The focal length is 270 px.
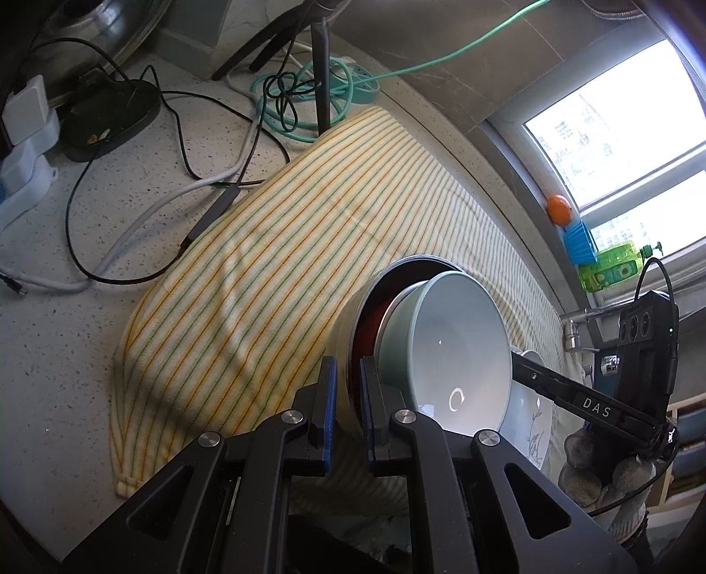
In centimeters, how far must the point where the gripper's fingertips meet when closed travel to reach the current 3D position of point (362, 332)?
1.9

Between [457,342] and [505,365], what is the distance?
0.043 m

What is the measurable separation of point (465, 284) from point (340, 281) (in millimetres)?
101

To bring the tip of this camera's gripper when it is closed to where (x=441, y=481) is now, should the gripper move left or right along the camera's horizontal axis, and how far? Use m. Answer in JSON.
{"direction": "right", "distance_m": 0.022}

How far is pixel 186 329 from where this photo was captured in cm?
15.3

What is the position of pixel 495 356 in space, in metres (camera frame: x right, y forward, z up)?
(0.102, 0.165, -0.044)

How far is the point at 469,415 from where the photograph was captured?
0.149m

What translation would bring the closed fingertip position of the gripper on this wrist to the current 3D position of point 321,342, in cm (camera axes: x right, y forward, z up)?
(-1.9, 6.5, -0.1)

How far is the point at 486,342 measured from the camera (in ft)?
0.548

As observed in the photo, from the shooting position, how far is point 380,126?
0.314 m

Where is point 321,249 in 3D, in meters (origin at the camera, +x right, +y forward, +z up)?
(-0.022, 0.219, 0.036)

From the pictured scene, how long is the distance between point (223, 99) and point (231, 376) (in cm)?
31.7

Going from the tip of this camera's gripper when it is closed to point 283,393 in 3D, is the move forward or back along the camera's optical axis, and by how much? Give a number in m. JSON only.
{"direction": "forward", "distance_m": 0.044}

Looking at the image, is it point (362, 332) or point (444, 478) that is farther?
point (362, 332)

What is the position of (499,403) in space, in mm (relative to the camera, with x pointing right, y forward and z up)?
(101, 150, -73)

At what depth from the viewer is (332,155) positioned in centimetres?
25.0

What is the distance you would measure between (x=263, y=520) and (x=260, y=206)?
0.204 meters

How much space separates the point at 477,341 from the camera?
16.7cm

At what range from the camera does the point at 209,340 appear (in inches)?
6.26

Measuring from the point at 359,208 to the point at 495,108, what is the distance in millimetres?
386

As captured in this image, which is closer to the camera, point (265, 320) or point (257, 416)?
point (257, 416)

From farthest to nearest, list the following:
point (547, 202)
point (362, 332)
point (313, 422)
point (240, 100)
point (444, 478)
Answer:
point (547, 202)
point (240, 100)
point (362, 332)
point (313, 422)
point (444, 478)

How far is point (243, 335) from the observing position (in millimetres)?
172

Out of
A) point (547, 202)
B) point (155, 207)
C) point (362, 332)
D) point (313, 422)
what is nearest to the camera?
point (313, 422)

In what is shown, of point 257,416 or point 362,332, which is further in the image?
point 257,416

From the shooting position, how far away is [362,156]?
0.898 feet

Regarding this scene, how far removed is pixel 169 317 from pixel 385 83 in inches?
20.95
